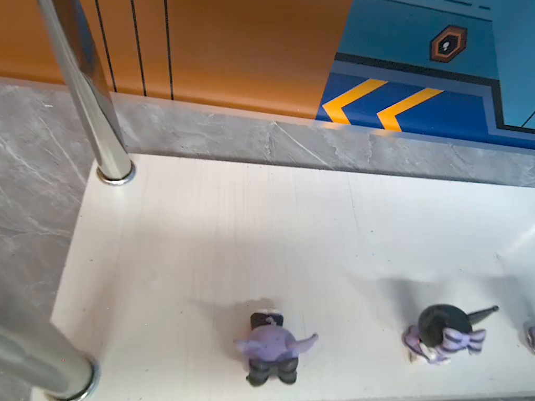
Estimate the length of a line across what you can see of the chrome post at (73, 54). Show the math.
Physical size: about 2.4 cm
Endpoints: (57, 60), (96, 47)
Size in pixels = sqrt((96 - 57)^2 + (60 - 47)^2) = 41 px
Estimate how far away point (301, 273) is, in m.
0.287
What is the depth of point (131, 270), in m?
0.261
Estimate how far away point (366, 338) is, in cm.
26.9
